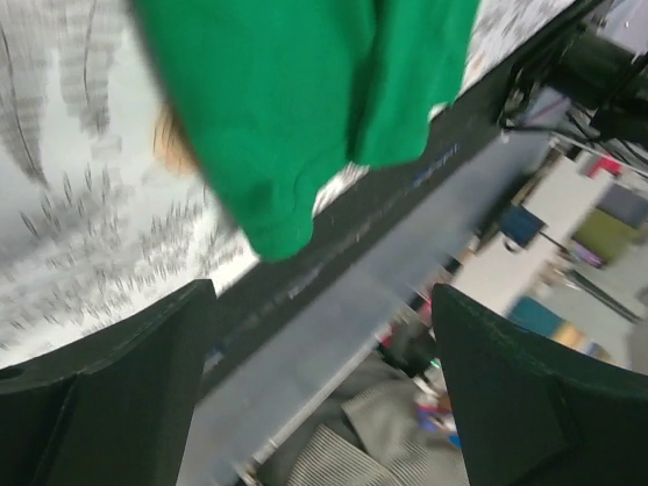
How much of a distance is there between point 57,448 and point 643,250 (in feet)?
10.412

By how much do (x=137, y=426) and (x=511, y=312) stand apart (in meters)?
2.587

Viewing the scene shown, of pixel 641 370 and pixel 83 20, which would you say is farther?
pixel 641 370

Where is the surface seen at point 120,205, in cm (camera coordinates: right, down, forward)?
(-7.1, -1.3, 15.8)

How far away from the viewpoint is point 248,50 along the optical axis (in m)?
0.142

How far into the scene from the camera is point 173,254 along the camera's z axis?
0.655 ft

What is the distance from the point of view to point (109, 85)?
126 mm

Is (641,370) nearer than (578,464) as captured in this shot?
No

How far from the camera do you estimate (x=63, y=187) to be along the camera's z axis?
0.447 feet

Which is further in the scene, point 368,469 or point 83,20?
point 368,469

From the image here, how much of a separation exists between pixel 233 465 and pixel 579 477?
2.025 ft

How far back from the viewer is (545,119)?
0.558 metres

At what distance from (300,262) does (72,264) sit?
0.171 m

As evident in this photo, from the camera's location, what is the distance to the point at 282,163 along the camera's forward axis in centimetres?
20.1

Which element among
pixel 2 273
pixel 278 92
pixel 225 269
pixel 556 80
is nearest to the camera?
pixel 2 273

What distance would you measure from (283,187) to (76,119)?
9.1cm

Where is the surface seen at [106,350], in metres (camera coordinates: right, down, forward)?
(-0.041, 0.020, 0.087)

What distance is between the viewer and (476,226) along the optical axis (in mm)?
824

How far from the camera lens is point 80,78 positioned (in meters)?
0.119

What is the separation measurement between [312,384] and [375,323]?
131mm

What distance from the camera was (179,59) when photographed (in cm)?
12.7

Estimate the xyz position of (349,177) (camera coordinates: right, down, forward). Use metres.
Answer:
(0.016, -0.041, 0.284)

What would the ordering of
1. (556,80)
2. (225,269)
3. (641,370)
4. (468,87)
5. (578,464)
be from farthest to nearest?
(641,370)
(556,80)
(468,87)
(225,269)
(578,464)
